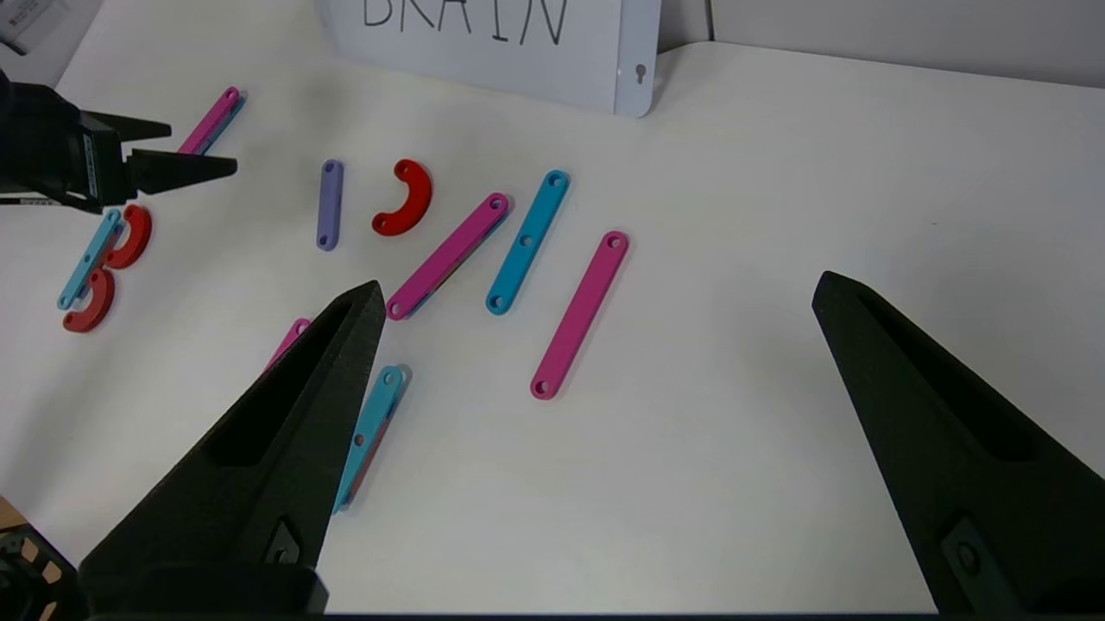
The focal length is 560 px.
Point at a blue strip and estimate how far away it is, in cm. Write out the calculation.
Pixel: (554, 186)
Endpoints: (493, 313), (562, 171)
Size in pixels = sqrt((562 - 493)^2 + (313 - 171)^2) = 158 px
True size: about 12.0 cm
Depth = focal length * true size / size in pixels = 560 * 12.0 / 158 = 42.5 cm
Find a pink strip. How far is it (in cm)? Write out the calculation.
Pixel: (611, 251)
Endpoints: (538, 399), (620, 232)
Size in pixels = sqrt((620 - 538)^2 + (399 - 232)^2) = 186 px
True size: about 13.1 cm
Depth = focal length * true size / size in pixels = 560 * 13.1 / 186 = 39.4 cm
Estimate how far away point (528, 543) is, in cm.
36.7
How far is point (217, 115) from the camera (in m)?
0.579
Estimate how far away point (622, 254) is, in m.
0.394
